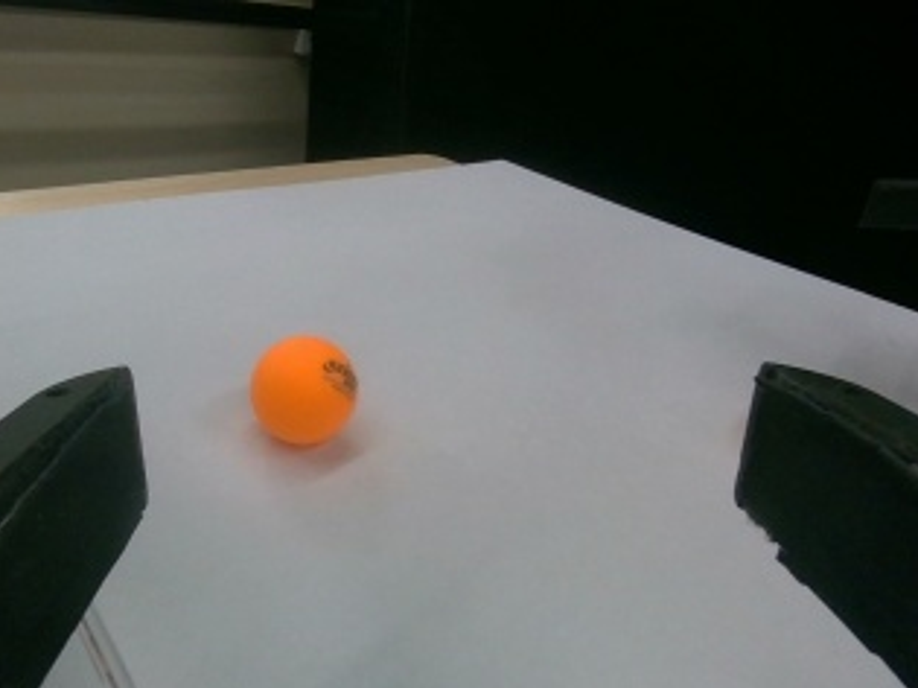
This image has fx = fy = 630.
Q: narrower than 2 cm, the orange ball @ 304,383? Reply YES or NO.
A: NO
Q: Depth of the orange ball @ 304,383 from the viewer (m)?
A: 0.22
